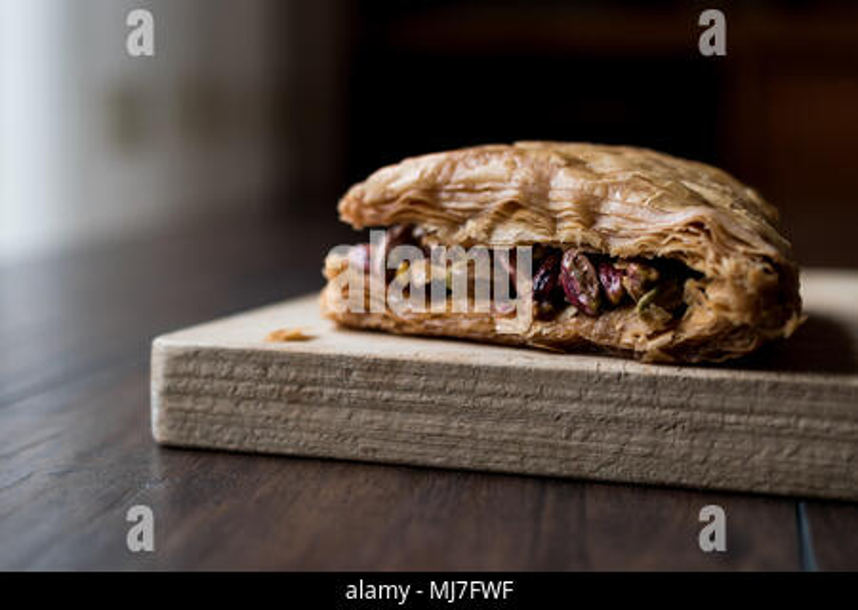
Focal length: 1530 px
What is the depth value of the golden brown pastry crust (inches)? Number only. 11.8
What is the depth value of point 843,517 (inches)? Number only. 10.7
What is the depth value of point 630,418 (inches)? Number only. 11.3
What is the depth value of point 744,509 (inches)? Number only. 10.8
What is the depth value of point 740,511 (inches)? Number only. 10.8
